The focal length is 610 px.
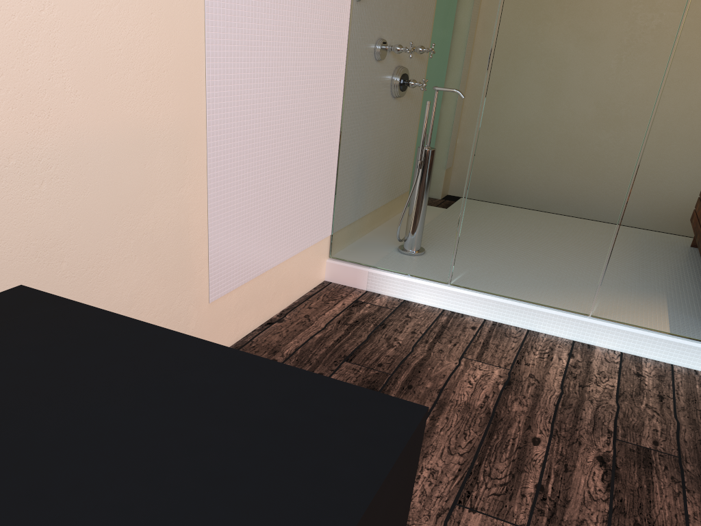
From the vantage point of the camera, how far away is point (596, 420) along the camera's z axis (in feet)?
7.45

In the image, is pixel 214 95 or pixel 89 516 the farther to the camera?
pixel 214 95

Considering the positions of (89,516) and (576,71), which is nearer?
(89,516)

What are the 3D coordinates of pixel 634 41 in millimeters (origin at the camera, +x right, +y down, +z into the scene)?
(1104, -956, 2360)

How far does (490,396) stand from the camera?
2364 mm

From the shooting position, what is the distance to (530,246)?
2.81 meters

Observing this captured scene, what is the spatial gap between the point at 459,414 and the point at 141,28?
1.63m

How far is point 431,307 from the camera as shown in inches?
122

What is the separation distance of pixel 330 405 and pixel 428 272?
2.27 m

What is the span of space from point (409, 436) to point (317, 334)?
194 cm

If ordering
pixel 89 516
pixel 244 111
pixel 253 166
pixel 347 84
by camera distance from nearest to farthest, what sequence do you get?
pixel 89 516
pixel 244 111
pixel 253 166
pixel 347 84

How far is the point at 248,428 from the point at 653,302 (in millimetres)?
2398

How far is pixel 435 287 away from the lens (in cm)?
306

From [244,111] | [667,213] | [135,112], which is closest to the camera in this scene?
[135,112]

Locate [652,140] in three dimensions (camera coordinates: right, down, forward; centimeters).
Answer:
(122, -59, 245)

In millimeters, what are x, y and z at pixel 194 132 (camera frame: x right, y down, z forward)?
(-508, -505, 1979)

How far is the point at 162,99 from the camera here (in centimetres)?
181

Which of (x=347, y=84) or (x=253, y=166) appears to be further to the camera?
(x=347, y=84)

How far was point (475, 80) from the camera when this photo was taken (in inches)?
104

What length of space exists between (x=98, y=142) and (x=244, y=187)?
75 cm

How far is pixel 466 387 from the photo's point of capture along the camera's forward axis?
2410 mm

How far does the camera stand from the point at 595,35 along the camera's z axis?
2409 millimetres

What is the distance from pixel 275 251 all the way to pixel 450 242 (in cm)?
86
